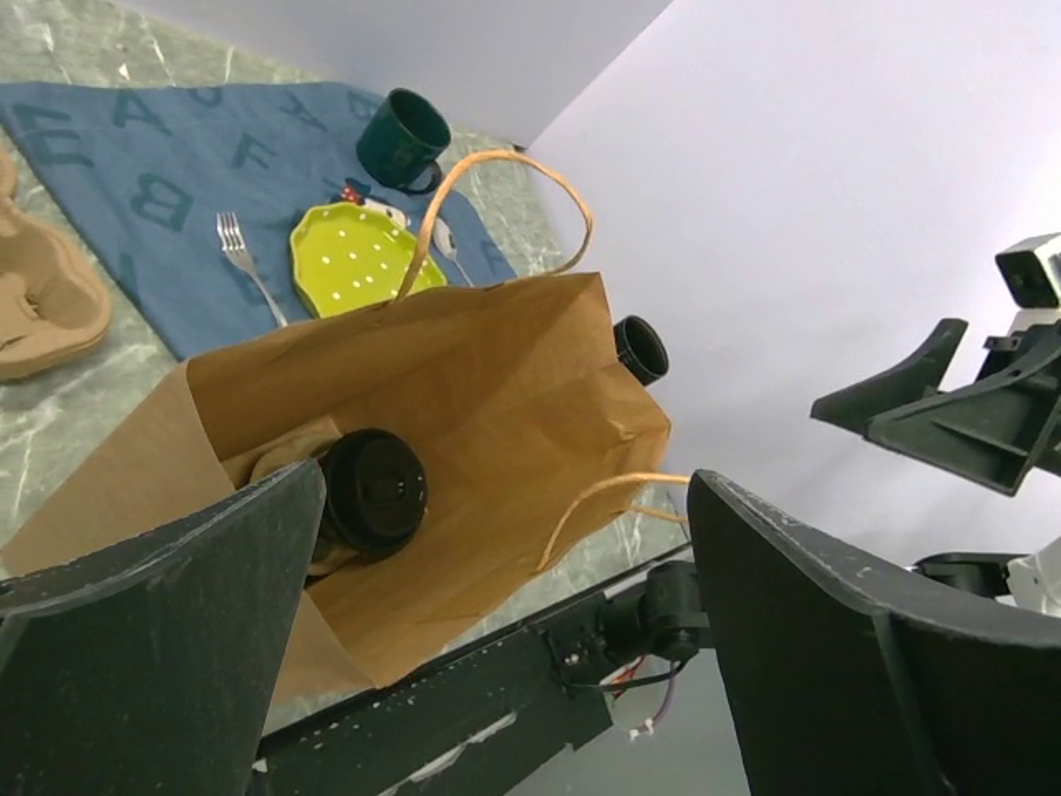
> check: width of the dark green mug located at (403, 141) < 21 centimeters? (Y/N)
Y
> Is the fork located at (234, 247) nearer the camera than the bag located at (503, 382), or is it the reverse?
Going with the bag.
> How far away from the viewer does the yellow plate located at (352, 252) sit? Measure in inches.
Its depth is about 27.8 inches.
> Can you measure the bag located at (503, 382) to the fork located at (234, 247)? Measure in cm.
Around 33.5 centimeters.
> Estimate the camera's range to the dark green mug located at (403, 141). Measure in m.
Looks like 0.757 meters.
